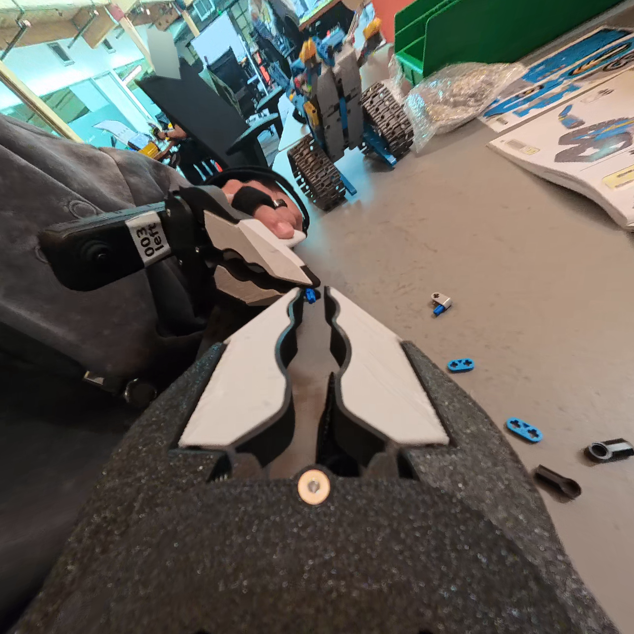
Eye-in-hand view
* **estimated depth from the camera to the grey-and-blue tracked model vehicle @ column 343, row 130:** 36.0 cm.
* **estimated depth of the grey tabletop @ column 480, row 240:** 23.3 cm.
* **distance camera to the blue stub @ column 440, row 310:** 20.5 cm.
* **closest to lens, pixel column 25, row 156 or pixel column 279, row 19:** Pixel column 25, row 156.
